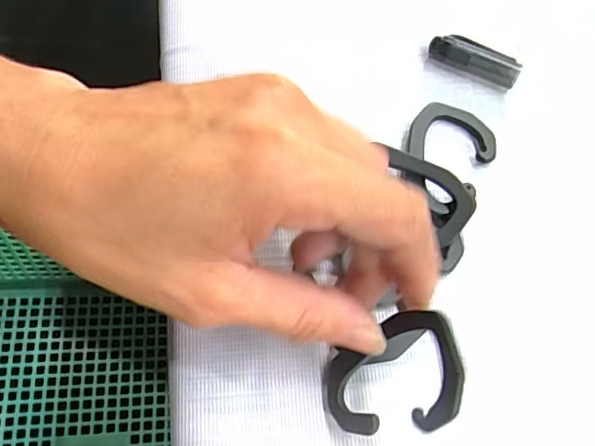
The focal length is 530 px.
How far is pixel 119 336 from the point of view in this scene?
0.358 meters

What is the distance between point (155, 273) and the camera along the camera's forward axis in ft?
0.438

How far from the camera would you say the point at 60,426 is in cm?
33.5

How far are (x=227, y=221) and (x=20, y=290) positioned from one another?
0.293 m

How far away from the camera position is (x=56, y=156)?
12.9cm

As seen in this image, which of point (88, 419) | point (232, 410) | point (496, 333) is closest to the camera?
point (232, 410)

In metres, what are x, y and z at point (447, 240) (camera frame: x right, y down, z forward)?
(0.056, 0.007, 0.199)

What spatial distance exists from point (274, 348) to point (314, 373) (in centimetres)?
1.7

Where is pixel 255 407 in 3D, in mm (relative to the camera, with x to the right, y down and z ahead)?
(-15, 64, 183)

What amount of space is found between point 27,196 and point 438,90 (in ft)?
0.576

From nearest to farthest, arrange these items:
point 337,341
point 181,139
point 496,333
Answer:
1. point 181,139
2. point 337,341
3. point 496,333

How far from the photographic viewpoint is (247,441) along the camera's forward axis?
179 millimetres

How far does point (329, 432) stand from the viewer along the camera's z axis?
181 mm

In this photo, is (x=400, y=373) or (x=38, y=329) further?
(x=38, y=329)

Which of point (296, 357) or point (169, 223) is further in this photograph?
point (296, 357)

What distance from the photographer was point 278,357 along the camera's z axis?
18.9cm

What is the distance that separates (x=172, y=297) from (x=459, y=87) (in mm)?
164

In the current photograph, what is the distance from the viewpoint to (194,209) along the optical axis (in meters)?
0.123

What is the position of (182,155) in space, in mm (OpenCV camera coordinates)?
(-27, -16, 123)

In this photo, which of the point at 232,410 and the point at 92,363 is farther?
the point at 92,363

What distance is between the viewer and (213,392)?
0.184 meters

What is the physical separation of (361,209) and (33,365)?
299 millimetres
